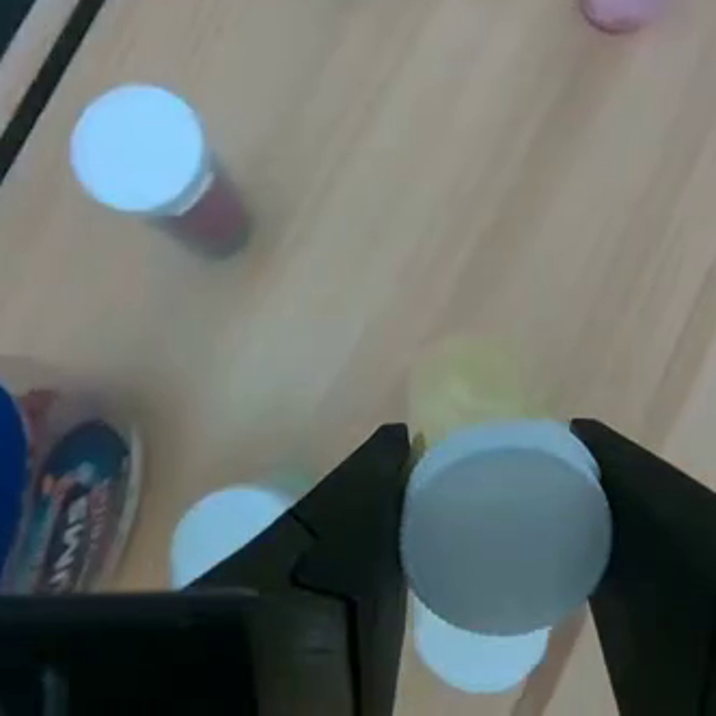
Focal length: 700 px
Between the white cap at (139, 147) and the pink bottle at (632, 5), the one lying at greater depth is the pink bottle.
